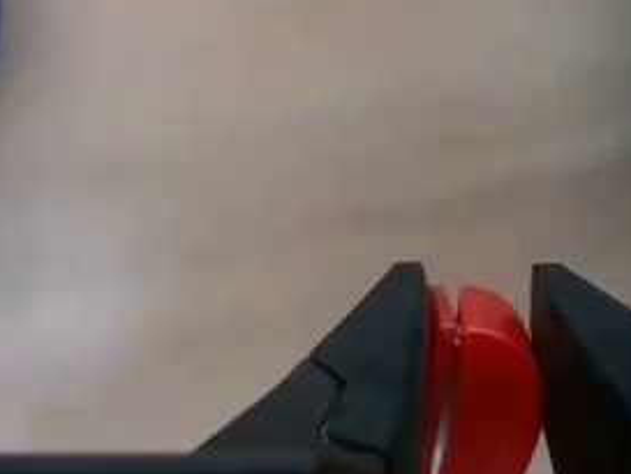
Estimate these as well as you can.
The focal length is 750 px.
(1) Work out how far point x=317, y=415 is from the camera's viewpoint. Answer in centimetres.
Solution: 6.5 cm
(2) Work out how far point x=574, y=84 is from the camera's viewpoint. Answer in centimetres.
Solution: 13.0 cm
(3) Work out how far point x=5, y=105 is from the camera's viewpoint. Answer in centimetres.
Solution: 14.7 cm
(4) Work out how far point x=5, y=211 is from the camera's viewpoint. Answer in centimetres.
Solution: 15.0 cm
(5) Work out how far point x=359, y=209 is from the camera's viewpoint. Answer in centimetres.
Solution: 13.9 cm
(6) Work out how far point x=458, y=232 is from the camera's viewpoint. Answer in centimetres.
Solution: 13.7 cm
